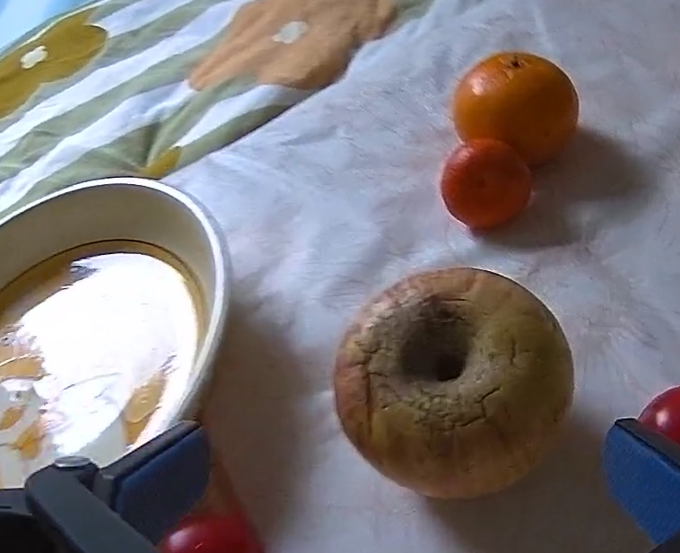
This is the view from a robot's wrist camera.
Q1. dist the cream bowl at (206,229) to the wrinkled yellow apple at (453,379), in cm? Round it. Say it as you would aloud.
A1. Fourteen centimetres.

Q2. Guess how far the wrinkled yellow apple at (453,379) is from the lens. Give it in cm. Round it. Say it as you would aloud.
A2. Nineteen centimetres.

Q3. I want to know how far the spot at pixel (354,404) is from the camera. Give it in cm. Round it. Say it as you would aloud.
A3. Nineteen centimetres.

Q4. Between the spot at pixel (669,210) and the flowered quilt at (81,58), which is at greater depth?
A4. The flowered quilt at (81,58).

Q5. The cream bowl at (206,229) is how far from the camera, in cm? Round it. Say it as you would aloud.
A5. Twenty-eight centimetres.

Q6. The spot at pixel (354,404) to the spot at pixel (669,210), how far, in cm? Round it. Say it as you would aloud.
A6. Eighteen centimetres.

